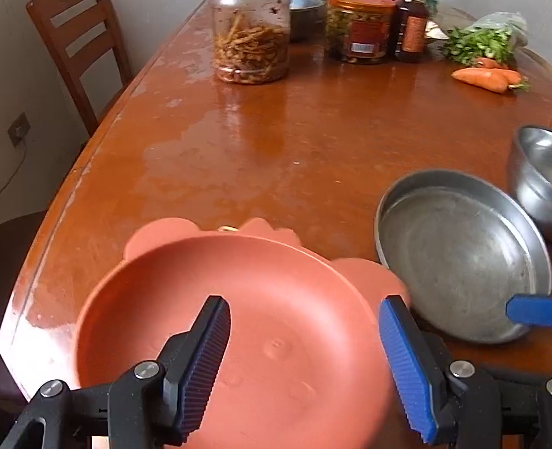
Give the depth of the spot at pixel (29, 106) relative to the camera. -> Its depth is about 943 mm.
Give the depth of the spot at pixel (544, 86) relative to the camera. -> Its depth is about 478 mm.
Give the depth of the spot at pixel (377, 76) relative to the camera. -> Its depth is about 419 mm.
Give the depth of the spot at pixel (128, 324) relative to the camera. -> Its depth is about 171 mm.
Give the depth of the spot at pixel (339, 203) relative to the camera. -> Its depth is about 257 mm.
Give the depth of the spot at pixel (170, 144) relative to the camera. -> Its depth is about 311 mm.
